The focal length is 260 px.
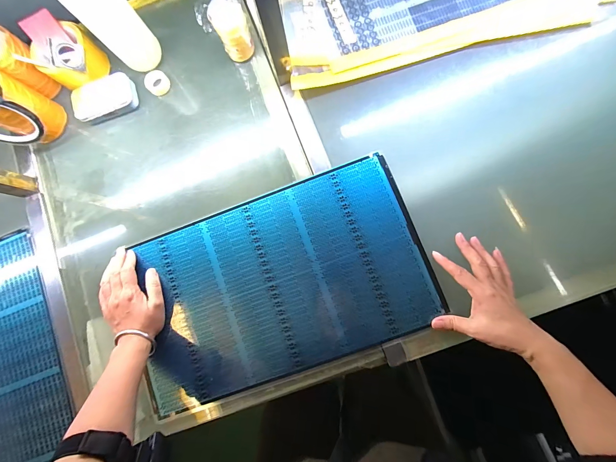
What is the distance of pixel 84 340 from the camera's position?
0.450 m

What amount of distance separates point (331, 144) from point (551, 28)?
0.421m

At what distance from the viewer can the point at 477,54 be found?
44.3cm

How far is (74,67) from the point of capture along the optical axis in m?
0.444

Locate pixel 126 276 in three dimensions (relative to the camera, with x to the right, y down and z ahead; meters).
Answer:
(-0.287, 0.072, 0.417)

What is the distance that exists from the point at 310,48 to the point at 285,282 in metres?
0.411

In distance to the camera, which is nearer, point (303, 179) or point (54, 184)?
point (303, 179)

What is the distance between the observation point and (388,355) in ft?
1.304

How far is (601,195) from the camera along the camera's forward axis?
0.476 m

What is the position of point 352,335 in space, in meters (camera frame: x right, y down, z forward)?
(0.069, 0.161, 0.403)

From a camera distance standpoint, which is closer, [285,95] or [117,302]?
[117,302]

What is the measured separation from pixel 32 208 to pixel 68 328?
0.747ft

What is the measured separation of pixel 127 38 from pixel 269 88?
0.803 ft

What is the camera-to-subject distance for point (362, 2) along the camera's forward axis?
0.473 m

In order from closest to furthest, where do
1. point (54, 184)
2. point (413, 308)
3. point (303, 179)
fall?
point (413, 308) → point (303, 179) → point (54, 184)

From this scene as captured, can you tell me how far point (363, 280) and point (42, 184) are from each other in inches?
23.75

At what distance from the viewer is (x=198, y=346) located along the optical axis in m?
0.429

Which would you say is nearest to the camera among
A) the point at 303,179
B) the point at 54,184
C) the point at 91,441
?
the point at 91,441

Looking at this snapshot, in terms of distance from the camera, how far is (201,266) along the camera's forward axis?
439 mm

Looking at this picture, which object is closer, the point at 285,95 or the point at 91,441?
the point at 91,441

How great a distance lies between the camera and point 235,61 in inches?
19.01

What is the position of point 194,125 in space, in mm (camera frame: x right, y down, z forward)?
(-205, -191, 476)

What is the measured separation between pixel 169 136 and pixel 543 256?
28.75 inches
